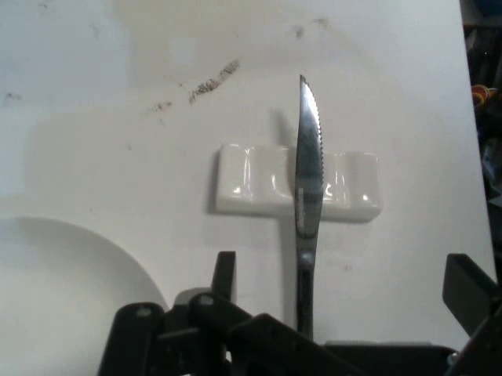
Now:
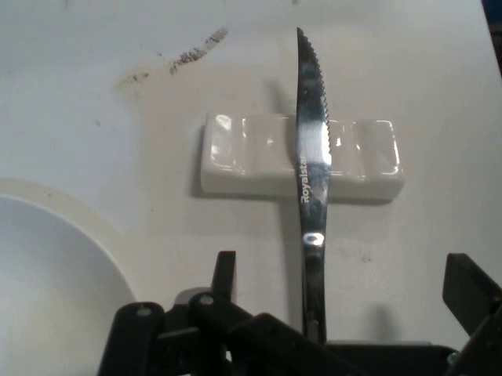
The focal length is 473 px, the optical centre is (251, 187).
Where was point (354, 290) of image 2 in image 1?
[337, 294]
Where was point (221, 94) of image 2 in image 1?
[233, 122]
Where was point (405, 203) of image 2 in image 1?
[383, 222]
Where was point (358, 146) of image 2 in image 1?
[347, 175]
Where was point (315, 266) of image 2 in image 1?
[307, 278]
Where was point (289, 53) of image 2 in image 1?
[292, 85]
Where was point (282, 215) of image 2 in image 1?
[282, 230]
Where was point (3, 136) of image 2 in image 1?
[50, 158]
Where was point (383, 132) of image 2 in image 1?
[369, 164]
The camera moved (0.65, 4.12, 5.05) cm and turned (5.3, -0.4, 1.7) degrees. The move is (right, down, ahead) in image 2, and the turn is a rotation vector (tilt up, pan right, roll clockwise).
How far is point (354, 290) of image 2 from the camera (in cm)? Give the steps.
Match in image 1: (337, 294)
Lens distortion: small
Corrected for the turn = (337, 294) rotated by (-5.3, 0.4, -1.7) degrees = (347, 339)
Shift in y = 339 − 290 = 49 px
Pixels from centre = 339 − 187 = 152 px
Depth = (focal length × move down − pixels from centre × move ahead) / shift = (473 × 4.12 − 152 × 5.05) / 49 = (1948.76 − 767.6) / 49 = 1181.16 / 49 = 24.1 cm
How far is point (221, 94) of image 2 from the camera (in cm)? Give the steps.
Match in image 1: (233, 122)
Lens distortion: small
Corrected for the turn = (233, 122) rotated by (-5.3, 0.4, -1.7) degrees = (235, 167)
Shift in y = 167 − 94 = 73 px
Pixels from centre = 167 − 187 = -20 px
Depth = (focal length × move down − pixels from centre × move ahead) / shift = (473 × 4.12 − (-20) × 5.05) / 73 = (1948.76 − (-101)) / 73 = 2049.76 / 73 = 28.1 cm
